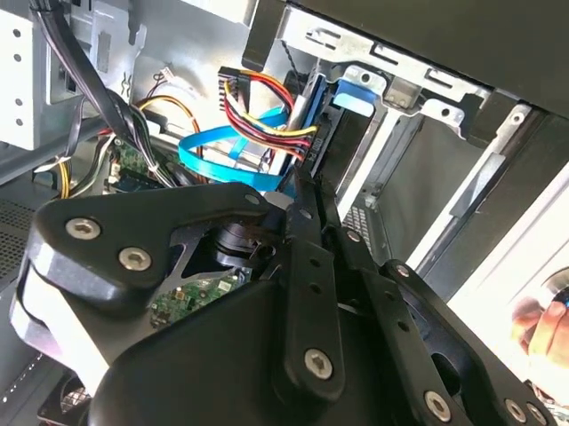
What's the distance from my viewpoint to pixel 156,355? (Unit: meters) Around 0.058 meters.
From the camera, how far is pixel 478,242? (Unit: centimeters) Around 15.2 centimeters.
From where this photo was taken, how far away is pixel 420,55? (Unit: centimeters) Around 12.5 centimeters.
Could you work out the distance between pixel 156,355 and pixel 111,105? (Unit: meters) Around 0.183 meters.
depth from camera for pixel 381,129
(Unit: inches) Around 6.0 inches.
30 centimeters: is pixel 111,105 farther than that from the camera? No.
